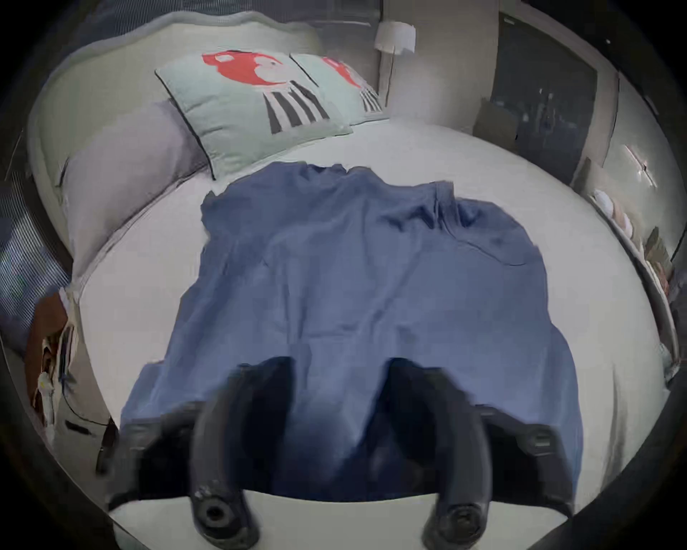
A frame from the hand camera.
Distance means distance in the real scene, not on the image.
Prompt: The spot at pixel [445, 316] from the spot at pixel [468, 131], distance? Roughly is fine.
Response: approx. 278 cm

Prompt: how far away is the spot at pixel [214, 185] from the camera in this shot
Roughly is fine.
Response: approx. 28 cm

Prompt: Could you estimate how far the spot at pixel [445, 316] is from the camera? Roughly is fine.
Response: approx. 16 cm

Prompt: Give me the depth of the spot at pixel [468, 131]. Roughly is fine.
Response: approx. 176 cm

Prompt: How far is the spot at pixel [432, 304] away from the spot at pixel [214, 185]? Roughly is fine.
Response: approx. 36 cm

